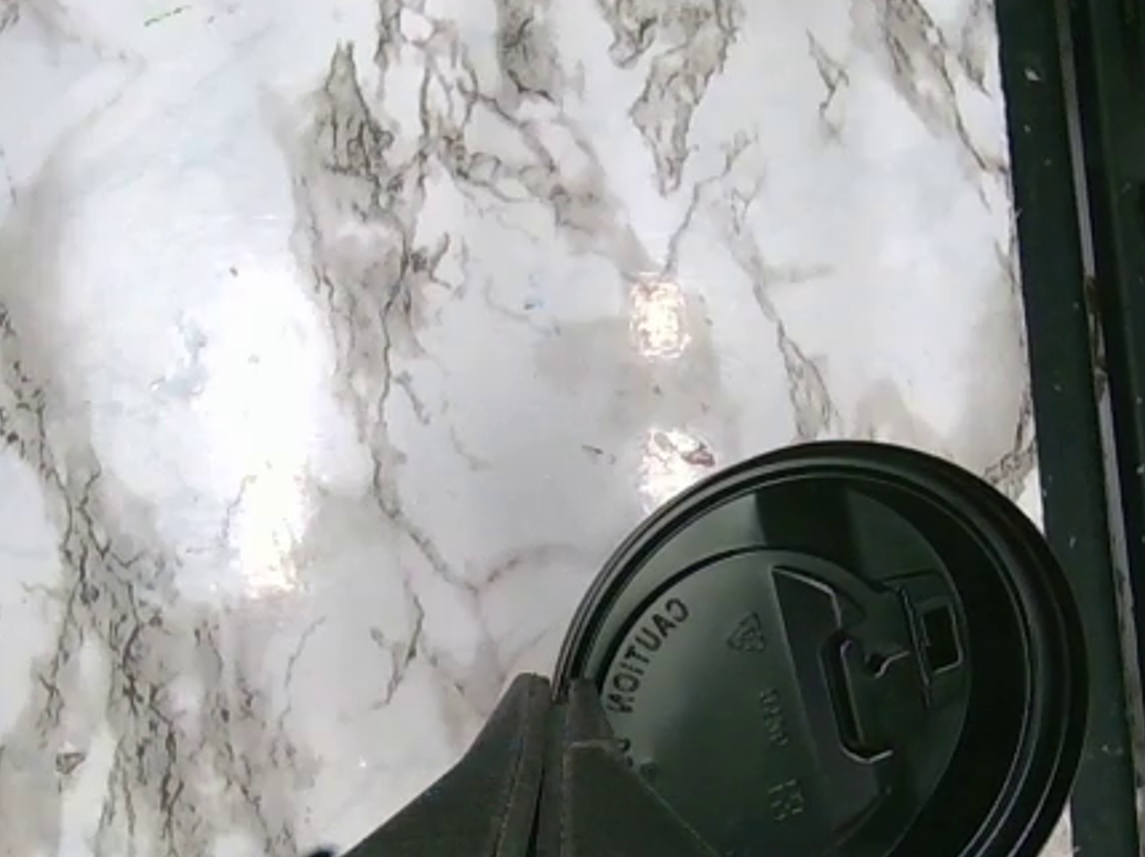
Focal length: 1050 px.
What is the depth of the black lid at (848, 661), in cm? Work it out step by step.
Real span ~ 8.5 cm
Edge pixels: (683, 496), (1036, 849)
Span in pixels = sqrt((1036 - 683)**2 + (849 - 496)**2) = 499 px
Distance from the camera = focal length * real span / span in pixels = 1050 * 8.5 / 499 = 17.9 cm
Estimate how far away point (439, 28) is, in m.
0.30
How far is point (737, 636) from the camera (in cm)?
17.1
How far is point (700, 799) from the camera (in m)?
0.17
